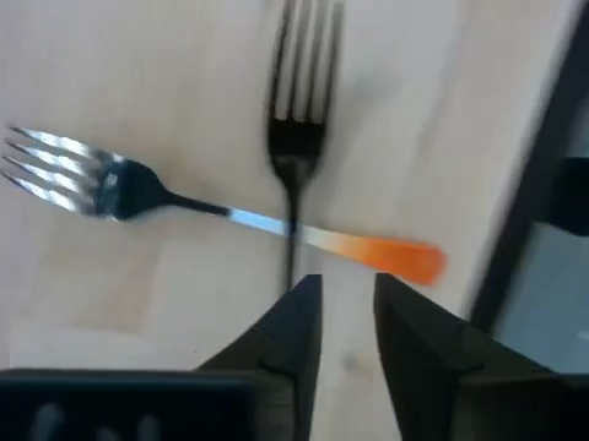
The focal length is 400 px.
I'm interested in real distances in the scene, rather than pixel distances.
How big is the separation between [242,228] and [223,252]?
12mm

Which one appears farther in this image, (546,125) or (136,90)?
(546,125)

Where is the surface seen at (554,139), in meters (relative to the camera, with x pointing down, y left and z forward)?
(-0.036, -0.114, 0.168)

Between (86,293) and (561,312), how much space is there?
0.215 m

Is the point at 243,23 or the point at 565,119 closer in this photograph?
the point at 243,23

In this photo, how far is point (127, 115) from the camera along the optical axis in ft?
0.453

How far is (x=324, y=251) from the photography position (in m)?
0.160

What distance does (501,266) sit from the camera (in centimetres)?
17.8

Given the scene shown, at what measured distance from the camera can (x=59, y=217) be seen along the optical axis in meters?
0.142

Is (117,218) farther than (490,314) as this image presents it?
No

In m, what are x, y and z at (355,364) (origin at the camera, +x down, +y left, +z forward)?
(0.065, -0.027, 0.177)

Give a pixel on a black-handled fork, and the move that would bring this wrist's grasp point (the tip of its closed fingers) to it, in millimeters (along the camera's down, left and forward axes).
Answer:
(292,136), offset (-51, 17, 40)

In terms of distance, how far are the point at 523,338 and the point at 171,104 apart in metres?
0.191

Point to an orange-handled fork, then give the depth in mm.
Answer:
(230, 213), 148 mm

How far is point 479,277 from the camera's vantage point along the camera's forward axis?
0.582 ft

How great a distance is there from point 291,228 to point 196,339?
2.32 inches

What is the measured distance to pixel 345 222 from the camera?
0.527 ft

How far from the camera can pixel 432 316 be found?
0.249ft

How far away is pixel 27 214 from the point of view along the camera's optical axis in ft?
0.458
